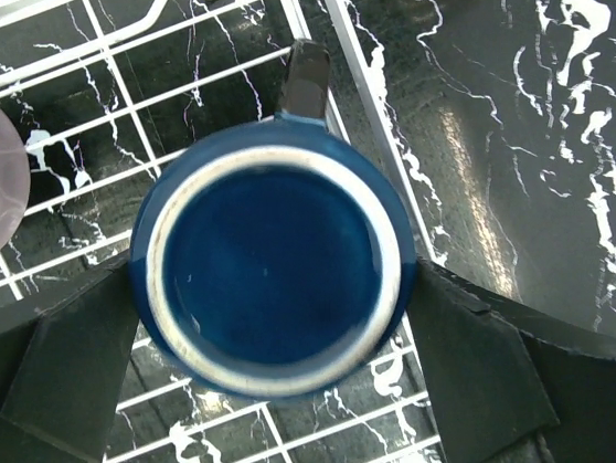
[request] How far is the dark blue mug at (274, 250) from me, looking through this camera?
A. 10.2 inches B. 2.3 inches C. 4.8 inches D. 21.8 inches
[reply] C. 4.8 inches
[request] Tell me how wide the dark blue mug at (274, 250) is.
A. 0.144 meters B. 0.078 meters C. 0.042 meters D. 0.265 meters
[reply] B. 0.078 meters
